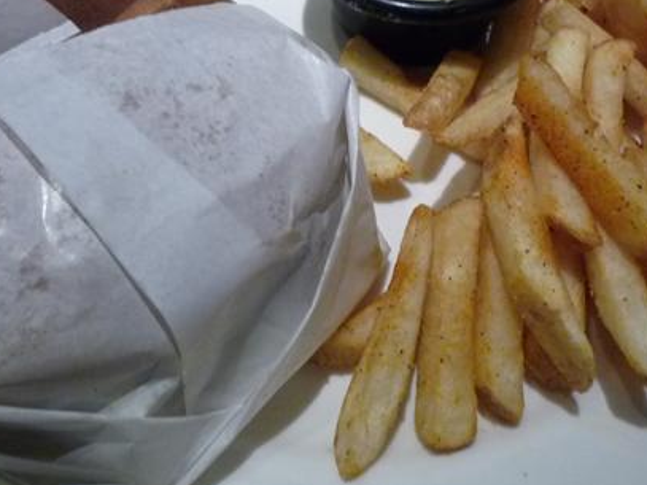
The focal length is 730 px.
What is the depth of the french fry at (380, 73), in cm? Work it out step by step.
Endpoints: (342, 49), (413, 105)
Real span ≈ 2.9 cm
Span in pixels = √((413 − 342)² + (105 − 49)²) = 90 px
Depth = focal length × real span / span in pixels = 730 × 2.9 / 90 = 23.5 cm
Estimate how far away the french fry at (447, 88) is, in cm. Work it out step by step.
Endpoints: (472, 53), (420, 131)
Real span ≈ 2.8 cm
Span in pixels = √((472 − 420)² + (131 − 53)²) = 94 px
Depth = focal length × real span / span in pixels = 730 × 2.8 / 94 = 21.7 cm
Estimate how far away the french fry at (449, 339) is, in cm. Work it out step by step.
Endpoints: (454, 201), (446, 452)
Real span ≈ 6.4 cm
Span in pixels = √((454 − 446)² + (452 − 201)²) = 251 px
Depth = focal length × real span / span in pixels = 730 × 6.4 / 251 = 18.6 cm
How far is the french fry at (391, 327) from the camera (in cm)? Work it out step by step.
Endpoints: (432, 212), (339, 474)
Real span ≈ 7.0 cm
Span in pixels = √((432 − 339)² + (474 − 212)²) = 278 px
Depth = focal length × real span / span in pixels = 730 × 7.0 / 278 = 18.4 cm
